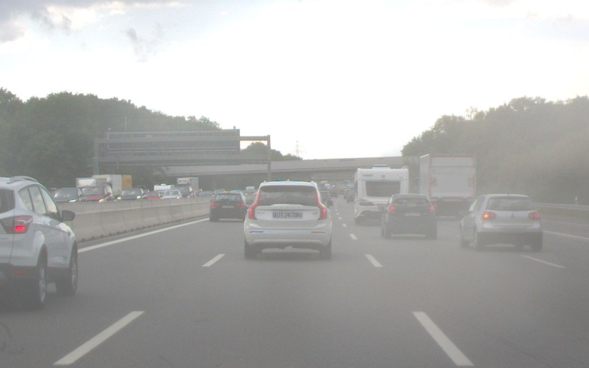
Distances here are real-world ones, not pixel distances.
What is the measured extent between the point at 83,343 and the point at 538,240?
80.0ft

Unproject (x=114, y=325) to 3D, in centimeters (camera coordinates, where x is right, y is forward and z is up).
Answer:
(-201, 1723, -158)

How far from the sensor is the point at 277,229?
106 ft

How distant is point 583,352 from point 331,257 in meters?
17.5

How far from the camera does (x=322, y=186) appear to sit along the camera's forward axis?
32.4 meters

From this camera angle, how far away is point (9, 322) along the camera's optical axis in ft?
57.7

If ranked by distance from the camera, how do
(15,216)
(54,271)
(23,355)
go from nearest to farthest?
1. (23,355)
2. (15,216)
3. (54,271)

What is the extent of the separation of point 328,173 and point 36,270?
15740 mm

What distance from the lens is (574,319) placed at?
61.2 ft

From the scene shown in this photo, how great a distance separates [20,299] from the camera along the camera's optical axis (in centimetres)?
1733

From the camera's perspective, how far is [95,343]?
50.7 feet

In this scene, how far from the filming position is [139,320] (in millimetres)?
18163

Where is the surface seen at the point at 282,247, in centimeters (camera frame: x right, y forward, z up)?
(-27, 3290, -136)

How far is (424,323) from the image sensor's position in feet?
58.5

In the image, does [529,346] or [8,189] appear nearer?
[529,346]

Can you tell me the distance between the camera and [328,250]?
32.5 m

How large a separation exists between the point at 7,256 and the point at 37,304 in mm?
643

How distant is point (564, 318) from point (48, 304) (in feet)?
20.3

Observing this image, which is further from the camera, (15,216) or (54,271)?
(54,271)

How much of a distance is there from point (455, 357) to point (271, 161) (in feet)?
60.0

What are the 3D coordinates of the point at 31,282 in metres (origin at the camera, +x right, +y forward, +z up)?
(-3.04, 17.90, -1.14)

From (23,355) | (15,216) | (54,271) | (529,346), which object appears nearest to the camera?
(23,355)
